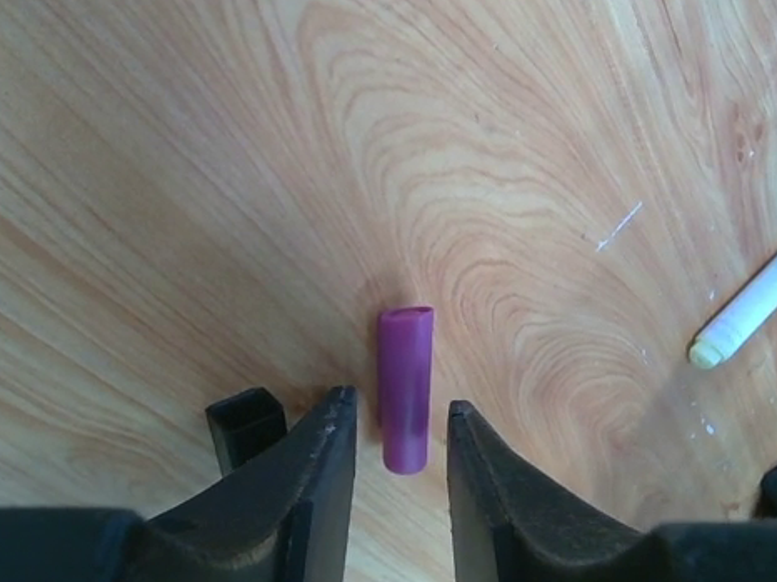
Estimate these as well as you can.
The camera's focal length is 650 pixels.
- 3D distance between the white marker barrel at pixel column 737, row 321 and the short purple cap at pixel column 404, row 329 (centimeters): 15.8
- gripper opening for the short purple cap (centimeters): 1.2
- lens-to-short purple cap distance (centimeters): 14.4
